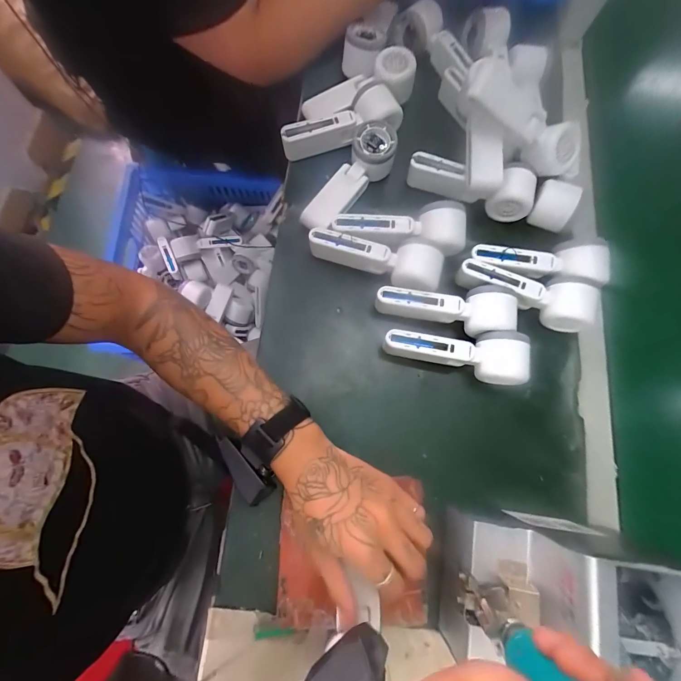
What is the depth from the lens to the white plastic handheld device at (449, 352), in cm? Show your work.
Edges: (384, 351), (530, 356)
Real size across the view ≈ 17.3 cm
Apparent size = √((530 − 384)² + (356 − 351)²) = 146 px
Focal length ≈ 350 px
Distance = focal length × real size / apparent size = 350 × 17.3 / 146 = 41.5 cm
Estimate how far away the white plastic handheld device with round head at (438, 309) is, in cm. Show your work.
Edges: (376, 309), (517, 310)
Real size across the view ≈ 17.2 cm
Apparent size = √((517 − 376)² + (310 − 309)²) = 141 px
Distance = focal length × real size / apparent size = 350 × 17.2 / 141 = 42.7 cm
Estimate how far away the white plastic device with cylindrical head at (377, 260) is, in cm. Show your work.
Edges: (310, 249), (442, 269)
Real size across the view ≈ 16.8 cm
Apparent size = √((442 − 310)² + (269 − 249)²) = 134 px
Distance = focal length × real size / apparent size = 350 × 16.8 / 134 = 43.9 cm
